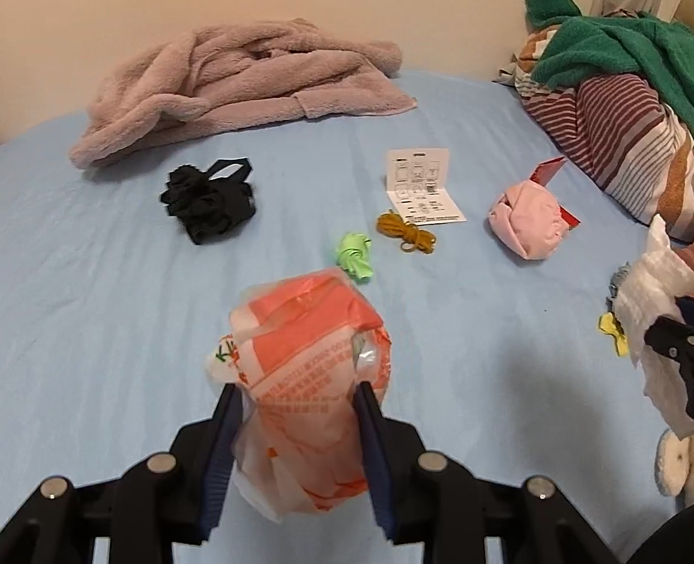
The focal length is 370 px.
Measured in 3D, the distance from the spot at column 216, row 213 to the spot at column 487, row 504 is 36.3 cm.
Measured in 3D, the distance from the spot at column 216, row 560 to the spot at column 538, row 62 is 91.3 cm.
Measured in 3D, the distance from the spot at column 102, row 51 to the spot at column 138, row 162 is 40.9 cm.
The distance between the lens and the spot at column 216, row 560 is 21.3 cm.
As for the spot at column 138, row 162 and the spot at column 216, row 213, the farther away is the spot at column 138, row 162.
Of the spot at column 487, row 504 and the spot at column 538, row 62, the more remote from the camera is the spot at column 538, row 62.
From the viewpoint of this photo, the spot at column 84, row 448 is 25.0 cm away.
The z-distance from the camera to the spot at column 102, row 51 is 57.9 cm.
